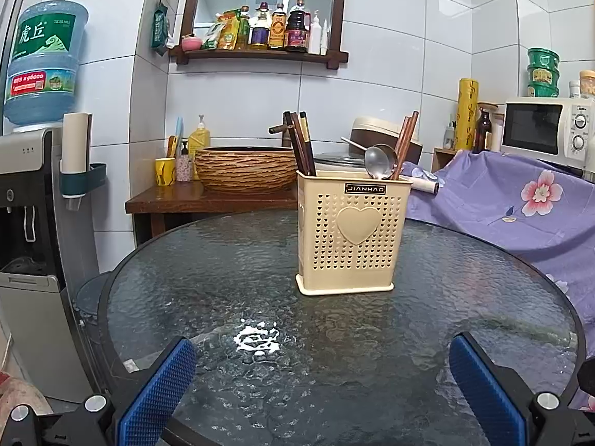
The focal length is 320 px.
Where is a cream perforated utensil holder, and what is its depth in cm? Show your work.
Pixel: (350, 220)
Opposite edges: (298, 232), (401, 234)
Size in pixels = √((401 − 298)² + (234 − 232)²) = 103 px
True size ≈ 13.8 cm
Depth = focal length × true size ÷ size in pixels = 320 × 13.8 ÷ 103 = 42.9 cm
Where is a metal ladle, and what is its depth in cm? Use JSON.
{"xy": [379, 158], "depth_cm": 41.9}
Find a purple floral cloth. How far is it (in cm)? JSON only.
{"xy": [488, 187], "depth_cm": 104.8}
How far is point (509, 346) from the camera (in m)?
0.324
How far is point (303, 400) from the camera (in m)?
0.248
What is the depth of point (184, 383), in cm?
10.0
